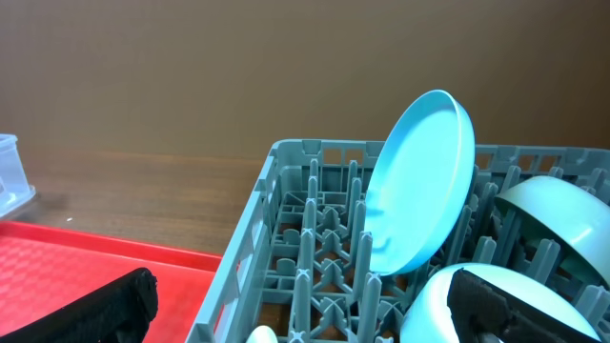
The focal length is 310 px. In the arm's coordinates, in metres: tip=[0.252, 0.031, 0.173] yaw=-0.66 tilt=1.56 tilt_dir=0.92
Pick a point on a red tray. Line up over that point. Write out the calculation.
Red tray: pixel (76, 262)
Spot straight below the gripper: below the image
Error right in the image ≈ -0.273 m
Error up in the image ≈ 0.213 m
Image right, in the arm's axes = (cos(yaw), sin(yaw)) = (cos(-0.66), sin(-0.66)) = (0.790, -0.613)
Image up, in the arm's axes = (-sin(yaw), cos(yaw)) = (0.613, 0.790)
Move = error right · image right + error up · image up = -0.273 · (0.790, -0.613) + 0.213 · (0.613, 0.790) = (-0.085, 0.336) m
Target = tip + move = (0.252, 0.031) + (-0.085, 0.336) = (0.167, 0.367) m
Length of the move = √((-0.085)² + 0.336²) = 0.347 m
Lined up before the move (within 0.02 m)? 0.347 ≥ 0.02, so no
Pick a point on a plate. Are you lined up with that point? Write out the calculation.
Plate: pixel (419, 181)
Spot straight below the gripper: below the image
Error right in the image ≈ 0.122 m
Error up in the image ≈ 0.219 m
Image right, in the arm's axes = (cos(yaw), sin(yaw)) = (cos(-0.66), sin(-0.66)) = (0.790, -0.613)
Image up, in the arm's axes = (-sin(yaw), cos(yaw)) = (0.613, 0.790)
Move = error right · image right + error up · image up = 0.122 · (0.790, -0.613) + 0.219 · (0.613, 0.790) = (0.231, 0.098) m
Target = tip + move = (0.252, 0.031) + (0.231, 0.098) = (0.483, 0.129) m
Length of the move = √(0.231² + 0.098²) = 0.251 m
Lined up (within 0.02 m)? 0.251 ≥ 0.02, so no
